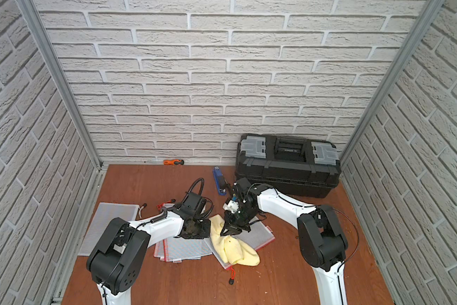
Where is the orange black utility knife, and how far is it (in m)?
(166, 161), 1.243 m
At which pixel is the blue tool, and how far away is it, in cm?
(222, 183), 108.1 cm
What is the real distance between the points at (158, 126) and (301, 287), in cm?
84.9
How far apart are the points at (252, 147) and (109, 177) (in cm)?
66.5
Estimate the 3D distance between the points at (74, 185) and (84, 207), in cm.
11.4
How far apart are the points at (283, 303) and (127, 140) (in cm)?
92.6
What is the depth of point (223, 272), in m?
0.899
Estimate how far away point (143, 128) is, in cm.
112.2
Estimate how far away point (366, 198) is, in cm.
107.6
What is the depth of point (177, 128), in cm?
112.4
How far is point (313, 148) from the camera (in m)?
1.044
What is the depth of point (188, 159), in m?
1.245
